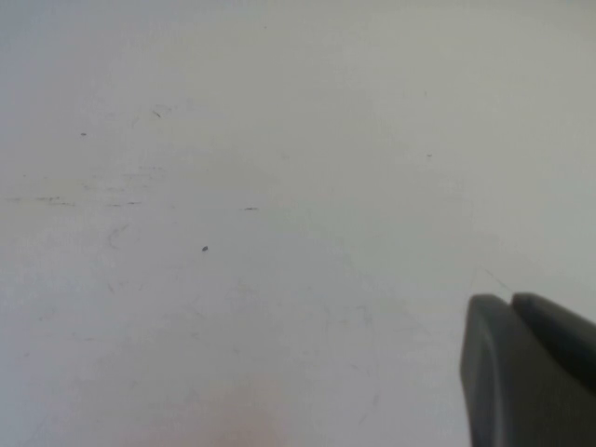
Operator: Please tell me the depth of pixel (479, 74) as seen from the camera. (Unit: millimetres) Roughly is fine. Spell it out.
Robot: Five hundred three millimetres.
Operator: Is it pixel (178, 291) or pixel (552, 123) that's farther from the camera?
Robot: Pixel (552, 123).
Operator: I want the one farther from the camera, pixel (508, 344) or pixel (583, 244).
Robot: Pixel (583, 244).
Operator: Length of the straight line joining pixel (508, 344) and pixel (252, 160) in millimetres? Roughly is fine. Spell it out.
Robot: Three hundred forty-three millimetres.
Operator: how far away is pixel (552, 123) from pixel (583, 244)
(Unit: millimetres) Roughly is fine. Spell it out.
Robot: One hundred forty-two millimetres.
